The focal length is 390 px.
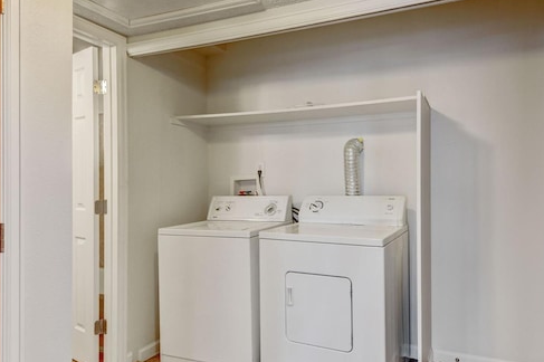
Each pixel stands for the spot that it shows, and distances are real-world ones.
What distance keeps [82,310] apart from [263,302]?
1290 mm

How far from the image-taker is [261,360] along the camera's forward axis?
7.67 feet

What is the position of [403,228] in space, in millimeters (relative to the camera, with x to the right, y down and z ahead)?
(837, 301, 2420)

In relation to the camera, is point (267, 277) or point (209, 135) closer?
point (267, 277)

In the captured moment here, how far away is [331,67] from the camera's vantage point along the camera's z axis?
115 inches

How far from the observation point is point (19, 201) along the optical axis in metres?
1.27

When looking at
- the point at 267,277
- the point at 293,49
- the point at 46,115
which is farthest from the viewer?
the point at 293,49

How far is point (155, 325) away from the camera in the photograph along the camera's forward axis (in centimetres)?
289

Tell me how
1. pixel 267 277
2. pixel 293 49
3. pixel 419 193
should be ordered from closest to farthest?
pixel 419 193
pixel 267 277
pixel 293 49

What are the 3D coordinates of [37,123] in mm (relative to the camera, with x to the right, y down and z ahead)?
(-745, -182, 1327)

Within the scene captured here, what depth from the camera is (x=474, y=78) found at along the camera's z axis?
2437 mm

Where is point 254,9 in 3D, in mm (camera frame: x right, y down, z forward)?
(-96, -972, 2272)

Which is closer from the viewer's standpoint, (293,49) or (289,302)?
(289,302)

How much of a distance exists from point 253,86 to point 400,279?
188cm

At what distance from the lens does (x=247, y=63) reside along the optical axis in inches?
128

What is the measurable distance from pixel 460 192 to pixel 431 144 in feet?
1.21

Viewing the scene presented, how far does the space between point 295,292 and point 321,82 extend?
157 cm

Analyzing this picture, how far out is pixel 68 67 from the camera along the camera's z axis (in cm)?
144

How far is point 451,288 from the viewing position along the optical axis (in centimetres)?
250

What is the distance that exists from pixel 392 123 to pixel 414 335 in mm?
1461

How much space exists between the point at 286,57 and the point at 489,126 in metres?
1.56

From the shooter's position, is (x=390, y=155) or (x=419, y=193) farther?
(x=390, y=155)

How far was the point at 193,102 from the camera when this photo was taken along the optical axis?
3.27m
